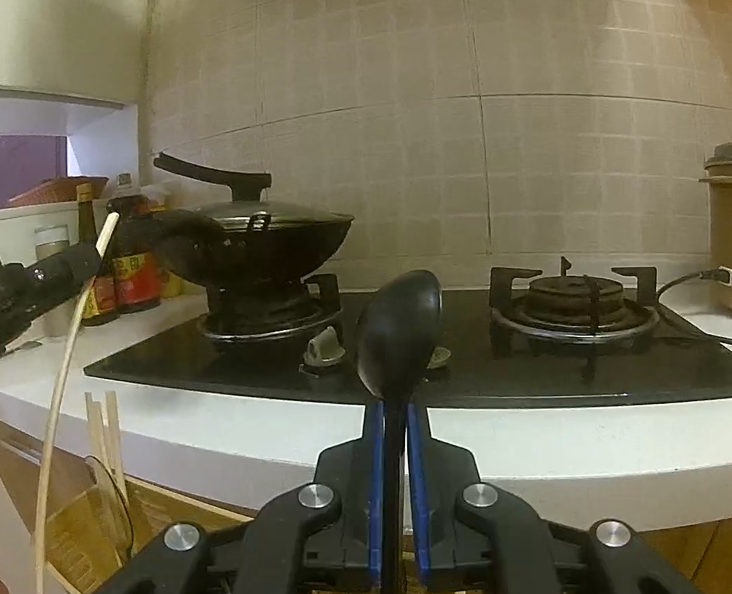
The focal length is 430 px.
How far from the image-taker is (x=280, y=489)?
26.4 centimetres

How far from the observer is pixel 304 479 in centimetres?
25.8

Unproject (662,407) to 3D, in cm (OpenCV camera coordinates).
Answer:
(22.2, 8.2, 25.9)

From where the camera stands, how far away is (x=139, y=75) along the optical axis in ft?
2.950

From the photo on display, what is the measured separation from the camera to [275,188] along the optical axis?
87.2cm

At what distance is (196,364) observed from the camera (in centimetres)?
45.1

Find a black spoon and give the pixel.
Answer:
[397,329]

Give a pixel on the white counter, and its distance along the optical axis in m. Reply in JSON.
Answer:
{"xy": [537, 442], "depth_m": 0.251}

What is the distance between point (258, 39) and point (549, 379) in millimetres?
894

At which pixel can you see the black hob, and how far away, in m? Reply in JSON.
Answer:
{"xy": [537, 358], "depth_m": 0.383}

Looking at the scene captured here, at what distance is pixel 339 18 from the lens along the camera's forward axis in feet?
2.475

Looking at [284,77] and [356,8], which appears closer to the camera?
[356,8]

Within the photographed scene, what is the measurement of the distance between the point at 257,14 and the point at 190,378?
82.2cm

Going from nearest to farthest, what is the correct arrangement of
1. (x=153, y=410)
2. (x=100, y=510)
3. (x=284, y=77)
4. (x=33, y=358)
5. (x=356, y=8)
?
(x=100, y=510) < (x=153, y=410) < (x=33, y=358) < (x=356, y=8) < (x=284, y=77)

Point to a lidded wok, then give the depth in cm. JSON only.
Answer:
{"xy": [258, 243], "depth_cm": 48.4}

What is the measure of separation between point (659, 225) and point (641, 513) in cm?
66.3

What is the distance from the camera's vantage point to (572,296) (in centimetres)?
45.5

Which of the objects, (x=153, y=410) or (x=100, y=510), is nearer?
(x=100, y=510)

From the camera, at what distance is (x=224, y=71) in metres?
0.848

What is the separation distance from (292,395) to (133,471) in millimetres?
165

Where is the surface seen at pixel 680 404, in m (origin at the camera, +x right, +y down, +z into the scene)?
(0.241, 0.082, 0.258)
